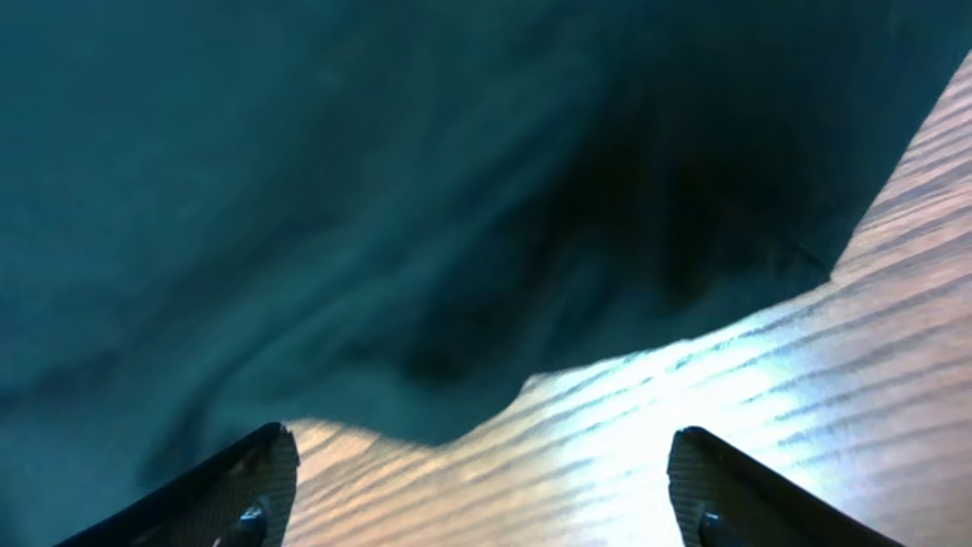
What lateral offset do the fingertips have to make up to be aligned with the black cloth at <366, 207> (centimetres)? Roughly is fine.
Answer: 4 centimetres left.
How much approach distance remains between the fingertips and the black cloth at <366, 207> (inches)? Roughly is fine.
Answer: 3 inches.
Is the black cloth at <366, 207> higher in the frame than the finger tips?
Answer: Yes.
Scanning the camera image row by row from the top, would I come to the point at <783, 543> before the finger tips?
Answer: No.
